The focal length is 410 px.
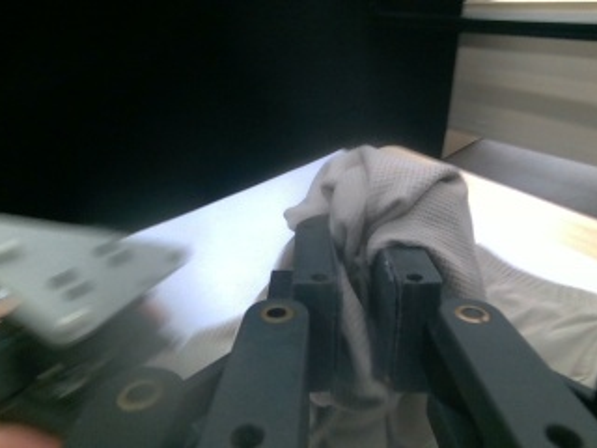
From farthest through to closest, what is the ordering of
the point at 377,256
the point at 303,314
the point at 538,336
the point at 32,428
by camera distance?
the point at 538,336 > the point at 32,428 > the point at 377,256 > the point at 303,314

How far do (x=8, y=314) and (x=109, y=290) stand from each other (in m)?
0.038

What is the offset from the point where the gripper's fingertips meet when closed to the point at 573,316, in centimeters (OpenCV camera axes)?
(19.7, 6.4, 18.8)

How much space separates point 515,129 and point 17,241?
1.610m

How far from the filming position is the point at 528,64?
1.321 metres

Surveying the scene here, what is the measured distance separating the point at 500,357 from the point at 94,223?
0.850 meters

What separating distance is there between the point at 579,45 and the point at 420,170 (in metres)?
1.445

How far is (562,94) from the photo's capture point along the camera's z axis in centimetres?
127.5

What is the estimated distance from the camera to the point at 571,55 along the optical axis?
1.210m

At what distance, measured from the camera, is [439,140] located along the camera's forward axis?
1416 millimetres

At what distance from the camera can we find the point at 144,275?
0.576 feet

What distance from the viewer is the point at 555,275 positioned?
0.347 m

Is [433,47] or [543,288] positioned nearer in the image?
[543,288]

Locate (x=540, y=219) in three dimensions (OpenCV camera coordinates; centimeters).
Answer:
(27.4, -0.5, 44.8)

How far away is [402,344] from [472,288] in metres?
0.023

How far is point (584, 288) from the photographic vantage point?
1.080 ft

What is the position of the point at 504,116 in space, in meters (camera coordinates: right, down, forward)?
(0.760, -0.395, 1.461)

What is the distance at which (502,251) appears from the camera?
0.382 meters

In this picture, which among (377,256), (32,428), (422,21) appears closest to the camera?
(377,256)

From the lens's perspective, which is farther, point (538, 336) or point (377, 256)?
point (538, 336)

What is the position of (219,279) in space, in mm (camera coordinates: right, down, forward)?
(-78, 55, 406)

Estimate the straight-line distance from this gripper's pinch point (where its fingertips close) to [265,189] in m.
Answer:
0.445

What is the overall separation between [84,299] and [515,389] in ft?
0.483

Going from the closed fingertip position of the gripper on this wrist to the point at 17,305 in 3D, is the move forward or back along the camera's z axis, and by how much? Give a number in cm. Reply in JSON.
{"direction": "forward", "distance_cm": 3.5}

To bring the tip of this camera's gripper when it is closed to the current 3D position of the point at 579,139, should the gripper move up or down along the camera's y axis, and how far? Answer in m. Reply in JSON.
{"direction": "up", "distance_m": 0.285}

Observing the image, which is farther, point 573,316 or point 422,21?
point 422,21

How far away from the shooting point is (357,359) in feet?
0.293
